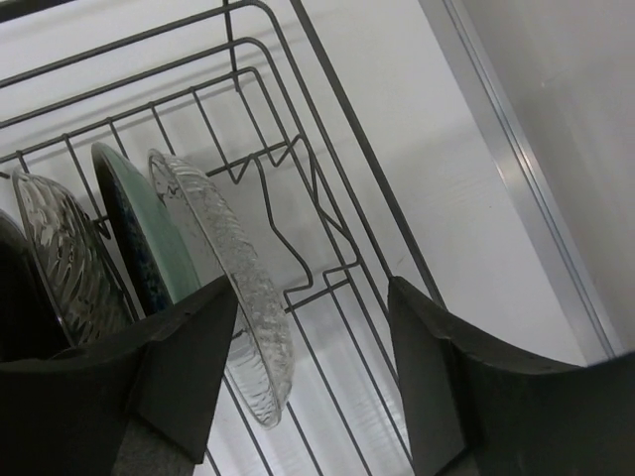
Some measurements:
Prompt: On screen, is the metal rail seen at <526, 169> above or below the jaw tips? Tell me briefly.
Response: The metal rail seen at <526, 169> appears above the jaw tips in the photo.

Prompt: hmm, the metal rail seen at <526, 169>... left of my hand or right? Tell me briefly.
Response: Hmm, right.

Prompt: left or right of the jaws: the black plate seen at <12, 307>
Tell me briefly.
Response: Left, that's it.

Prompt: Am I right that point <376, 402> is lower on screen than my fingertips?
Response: Yep.

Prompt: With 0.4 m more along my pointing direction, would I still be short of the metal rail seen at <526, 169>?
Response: Nope

